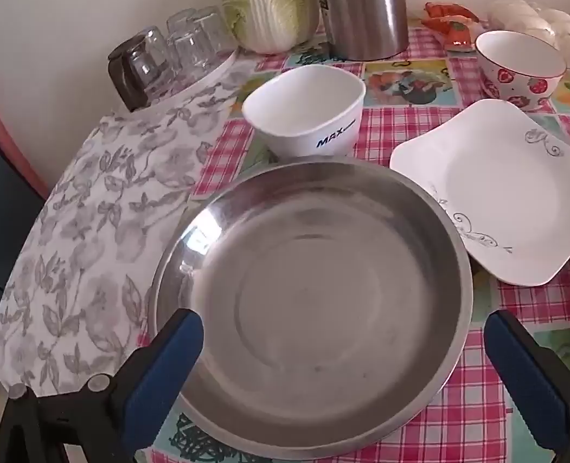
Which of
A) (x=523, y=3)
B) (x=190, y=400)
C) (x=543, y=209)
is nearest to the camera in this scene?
(x=190, y=400)

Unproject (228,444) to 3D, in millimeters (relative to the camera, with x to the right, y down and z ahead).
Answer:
(-39, 126, 168)

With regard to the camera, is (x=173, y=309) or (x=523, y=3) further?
(x=523, y=3)

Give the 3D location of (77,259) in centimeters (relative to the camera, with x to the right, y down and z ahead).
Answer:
(-26.0, 3.6, 35.4)

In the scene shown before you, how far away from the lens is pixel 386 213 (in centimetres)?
25.6

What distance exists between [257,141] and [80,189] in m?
0.298

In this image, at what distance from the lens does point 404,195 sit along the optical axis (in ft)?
0.788

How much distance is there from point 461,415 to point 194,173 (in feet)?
1.136

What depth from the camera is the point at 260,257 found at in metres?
0.279

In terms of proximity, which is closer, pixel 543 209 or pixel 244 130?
pixel 543 209

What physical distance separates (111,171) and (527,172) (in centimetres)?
50.4

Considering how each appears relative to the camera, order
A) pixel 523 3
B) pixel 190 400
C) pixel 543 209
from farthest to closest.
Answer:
pixel 523 3
pixel 543 209
pixel 190 400

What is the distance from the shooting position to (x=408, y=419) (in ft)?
0.487

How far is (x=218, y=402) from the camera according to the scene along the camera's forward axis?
8.11 inches

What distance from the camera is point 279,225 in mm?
292

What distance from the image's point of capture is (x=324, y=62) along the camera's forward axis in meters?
0.444

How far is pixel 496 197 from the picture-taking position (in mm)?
237

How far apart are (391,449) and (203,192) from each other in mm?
293

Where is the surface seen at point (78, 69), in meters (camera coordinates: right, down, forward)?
(-0.612, -0.439, 0.736)

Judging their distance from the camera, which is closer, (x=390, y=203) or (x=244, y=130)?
(x=390, y=203)

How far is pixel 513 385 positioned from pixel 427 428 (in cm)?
12.2

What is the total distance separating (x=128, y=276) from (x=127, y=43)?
16.59 inches

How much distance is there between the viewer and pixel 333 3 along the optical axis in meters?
0.370
